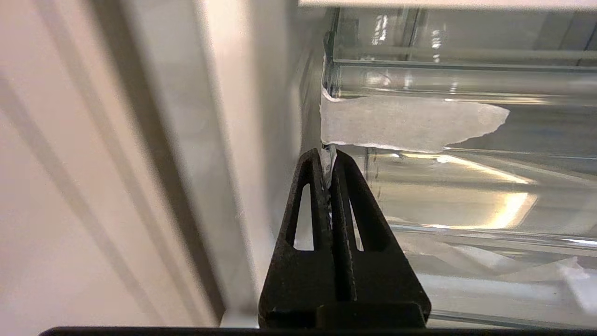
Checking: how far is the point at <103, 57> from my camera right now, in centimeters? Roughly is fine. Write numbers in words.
seventeen centimetres

